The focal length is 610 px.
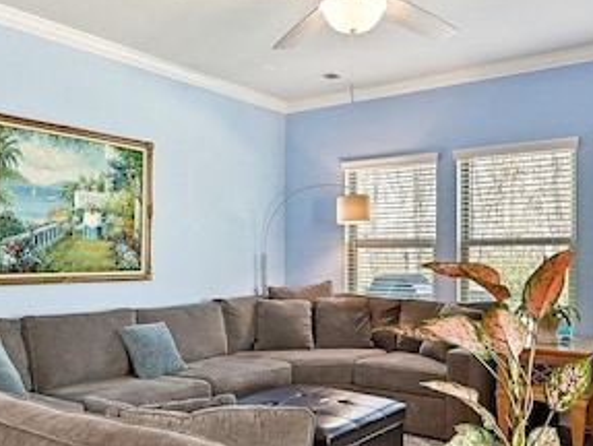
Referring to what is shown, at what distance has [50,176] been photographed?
407cm

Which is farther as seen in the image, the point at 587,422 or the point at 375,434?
the point at 587,422

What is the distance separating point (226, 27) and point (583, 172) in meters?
2.80

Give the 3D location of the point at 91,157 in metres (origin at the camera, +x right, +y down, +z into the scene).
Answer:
(-1.46, -0.46, 4.33)

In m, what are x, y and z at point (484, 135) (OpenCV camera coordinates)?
(1.54, -0.71, 5.04)

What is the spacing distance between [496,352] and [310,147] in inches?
195

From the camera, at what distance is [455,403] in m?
4.09

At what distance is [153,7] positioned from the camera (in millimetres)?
3763

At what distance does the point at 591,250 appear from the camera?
4.47 meters

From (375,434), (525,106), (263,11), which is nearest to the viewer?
(375,434)

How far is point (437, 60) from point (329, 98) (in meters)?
1.32

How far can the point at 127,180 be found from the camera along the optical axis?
15.0 ft

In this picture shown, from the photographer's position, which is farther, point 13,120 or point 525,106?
point 525,106

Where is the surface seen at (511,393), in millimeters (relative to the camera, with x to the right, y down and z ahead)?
(455, 363, 1277)

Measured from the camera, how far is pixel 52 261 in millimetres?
4052

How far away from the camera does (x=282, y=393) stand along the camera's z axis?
333 cm

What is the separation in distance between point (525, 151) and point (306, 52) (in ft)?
6.14

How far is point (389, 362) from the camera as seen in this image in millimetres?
4427

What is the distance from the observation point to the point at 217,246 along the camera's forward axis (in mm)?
5403

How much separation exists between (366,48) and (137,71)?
1758 mm

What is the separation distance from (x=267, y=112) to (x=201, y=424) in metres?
4.87

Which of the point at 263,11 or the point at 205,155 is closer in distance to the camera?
the point at 263,11

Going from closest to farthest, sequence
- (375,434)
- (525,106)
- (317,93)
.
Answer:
1. (375,434)
2. (525,106)
3. (317,93)
